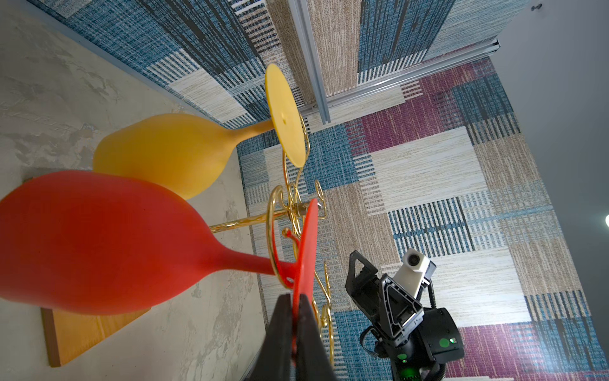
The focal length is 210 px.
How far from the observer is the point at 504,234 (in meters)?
0.64

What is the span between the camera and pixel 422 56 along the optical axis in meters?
0.68

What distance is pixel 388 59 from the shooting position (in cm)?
65.9

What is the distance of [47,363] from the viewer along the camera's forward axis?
249 millimetres

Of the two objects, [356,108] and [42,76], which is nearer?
[42,76]

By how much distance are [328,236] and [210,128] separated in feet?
2.21

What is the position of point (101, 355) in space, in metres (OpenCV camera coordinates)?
(-0.268, 0.226, 0.300)

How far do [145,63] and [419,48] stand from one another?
0.75 m

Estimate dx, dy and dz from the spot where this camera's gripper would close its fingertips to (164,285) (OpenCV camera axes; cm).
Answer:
(-6.9, 0.1, 2.3)

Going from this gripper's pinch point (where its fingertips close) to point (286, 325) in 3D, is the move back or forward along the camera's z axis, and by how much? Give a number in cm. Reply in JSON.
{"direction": "back", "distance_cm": 2.1}

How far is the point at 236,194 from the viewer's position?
0.77m

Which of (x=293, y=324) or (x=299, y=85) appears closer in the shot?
(x=293, y=324)

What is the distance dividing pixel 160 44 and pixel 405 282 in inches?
25.74

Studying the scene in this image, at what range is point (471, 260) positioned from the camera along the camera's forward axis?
2.143 feet

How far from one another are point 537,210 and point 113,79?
1.11 metres

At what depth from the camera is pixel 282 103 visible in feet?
0.54

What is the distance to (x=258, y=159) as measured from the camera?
889 mm

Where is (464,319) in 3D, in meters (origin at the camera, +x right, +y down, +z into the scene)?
(0.526, 0.384, 0.648)

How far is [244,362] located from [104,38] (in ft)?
2.59

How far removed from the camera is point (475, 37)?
647 mm

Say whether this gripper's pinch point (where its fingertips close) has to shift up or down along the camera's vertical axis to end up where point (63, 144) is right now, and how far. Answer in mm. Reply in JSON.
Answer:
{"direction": "up", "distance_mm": 106}

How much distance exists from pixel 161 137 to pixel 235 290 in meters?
0.58

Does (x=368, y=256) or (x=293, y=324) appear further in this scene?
(x=368, y=256)

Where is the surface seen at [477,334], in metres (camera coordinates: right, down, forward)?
(0.554, 0.419, 0.637)

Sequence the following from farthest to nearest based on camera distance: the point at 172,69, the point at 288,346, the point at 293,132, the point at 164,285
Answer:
the point at 172,69
the point at 293,132
the point at 164,285
the point at 288,346

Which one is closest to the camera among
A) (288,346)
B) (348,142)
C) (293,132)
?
(288,346)

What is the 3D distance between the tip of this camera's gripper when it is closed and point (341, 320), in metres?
0.78
